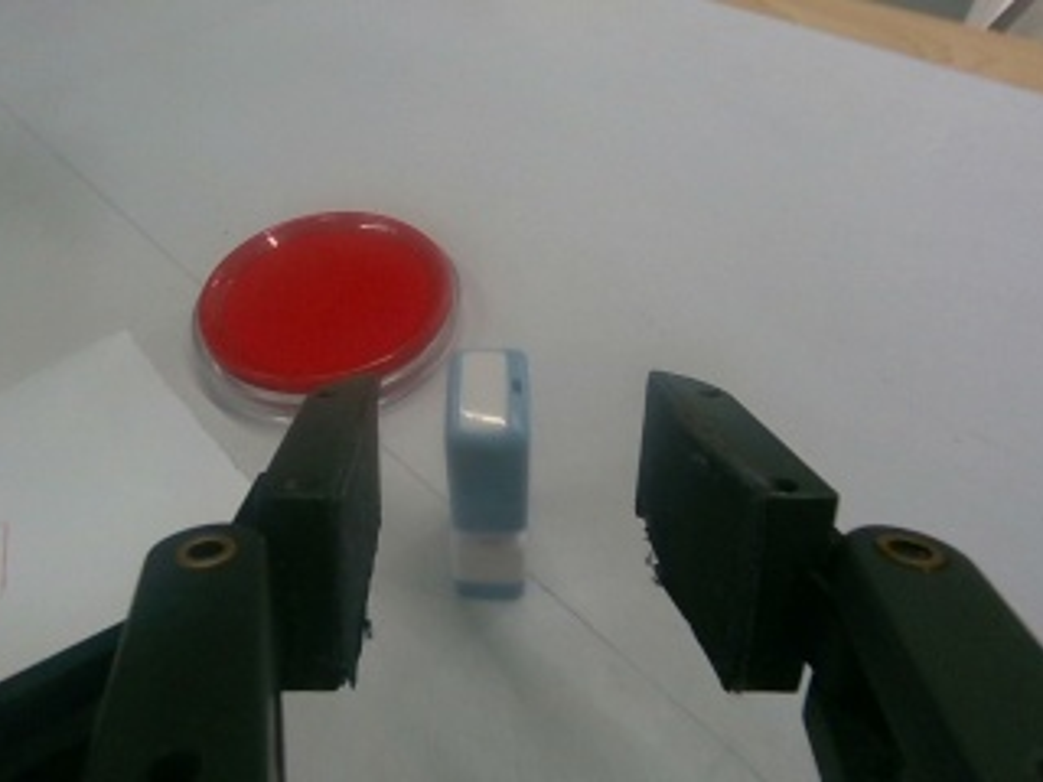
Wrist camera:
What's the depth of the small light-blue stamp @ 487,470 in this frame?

The camera is 125 millimeters from the small light-blue stamp @ 487,470.

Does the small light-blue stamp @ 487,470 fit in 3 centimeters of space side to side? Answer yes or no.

yes

